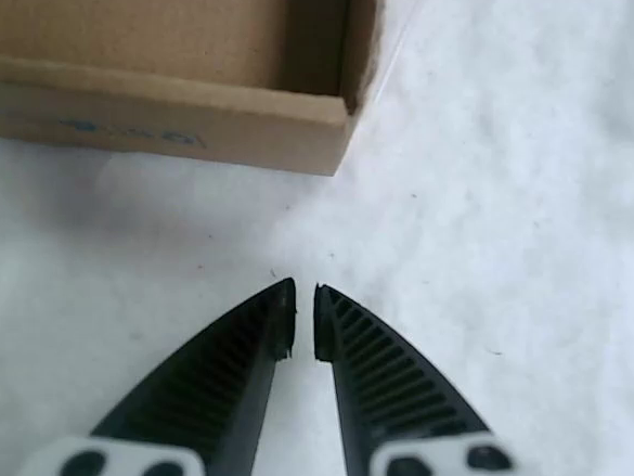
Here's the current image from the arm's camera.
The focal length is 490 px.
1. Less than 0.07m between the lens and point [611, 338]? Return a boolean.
False
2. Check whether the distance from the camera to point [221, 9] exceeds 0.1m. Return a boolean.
True
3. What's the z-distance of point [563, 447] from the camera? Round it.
About 0.16m.
